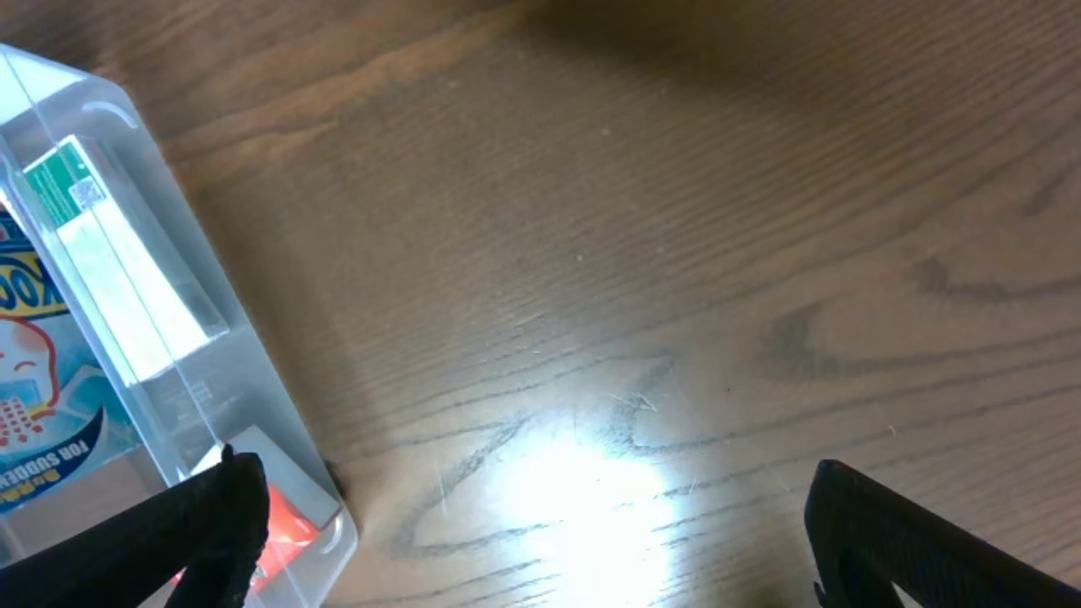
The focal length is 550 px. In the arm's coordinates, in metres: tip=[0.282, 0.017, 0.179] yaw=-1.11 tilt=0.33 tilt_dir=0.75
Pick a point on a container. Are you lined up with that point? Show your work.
Container: at (114, 233)
Where the gripper would land: (573, 329)
Offset right in the image ~ -0.229 m
Offset up in the image ~ 0.048 m
Image right, in the arm's axes = (cos(yaw), sin(yaw)) = (cos(-1.11), sin(-1.11)) = (0.445, -0.896)
Image up, in the arm's axes = (-sin(yaw), cos(yaw)) = (0.896, 0.445)
Move = offset right * image right + offset up * image up = -0.229 * (0.445, -0.896) + 0.048 * (0.896, 0.445) = (-0.059, 0.227) m
Target = tip + move = (0.282, 0.017) + (-0.059, 0.227) = (0.223, 0.244) m
Distance to move = sqrt((-0.059)**2 + 0.227**2) = 0.235 m
Lined up (within 0.02 m)? 0.235 >= 0.02, so no
